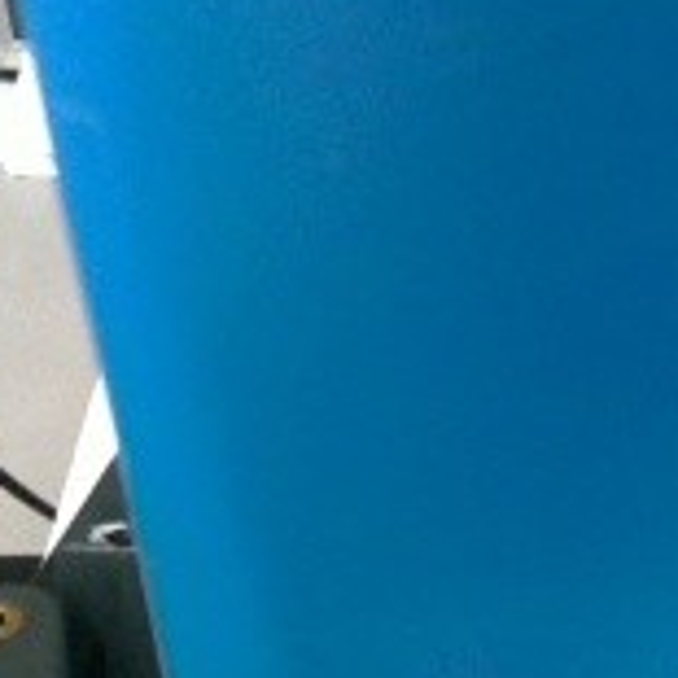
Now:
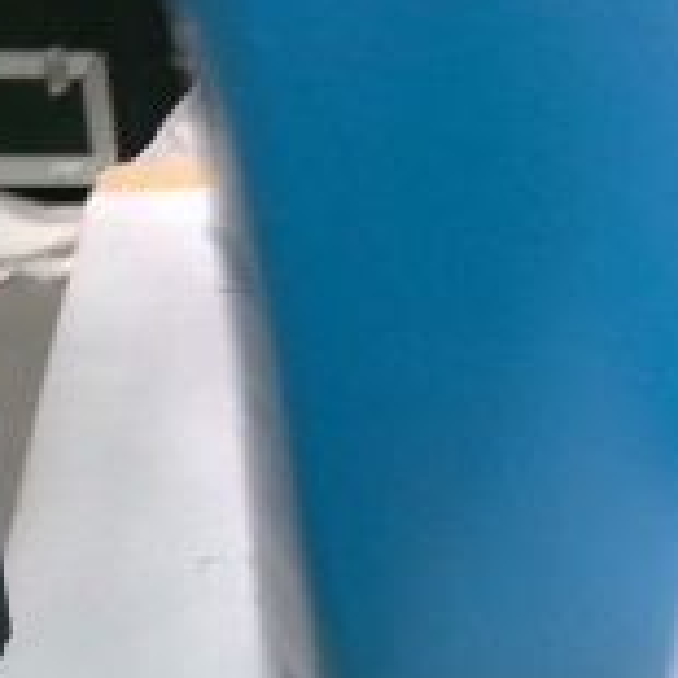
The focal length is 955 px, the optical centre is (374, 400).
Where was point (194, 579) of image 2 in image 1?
hidden
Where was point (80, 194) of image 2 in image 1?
hidden
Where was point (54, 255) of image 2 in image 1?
hidden
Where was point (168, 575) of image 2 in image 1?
hidden
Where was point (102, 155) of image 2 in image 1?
hidden
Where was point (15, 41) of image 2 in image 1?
out of view
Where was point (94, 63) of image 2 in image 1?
out of view
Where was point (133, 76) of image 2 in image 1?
out of view
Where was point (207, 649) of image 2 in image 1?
hidden
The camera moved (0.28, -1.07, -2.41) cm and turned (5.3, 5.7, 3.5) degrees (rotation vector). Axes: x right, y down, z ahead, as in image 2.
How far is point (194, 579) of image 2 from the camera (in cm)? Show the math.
Same point in image 1: hidden, so can't triangulate
Estimated depth ≈ 27.9 cm
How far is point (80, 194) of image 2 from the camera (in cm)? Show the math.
Same point in image 1: hidden, so can't triangulate
Estimated depth ≈ 198.3 cm
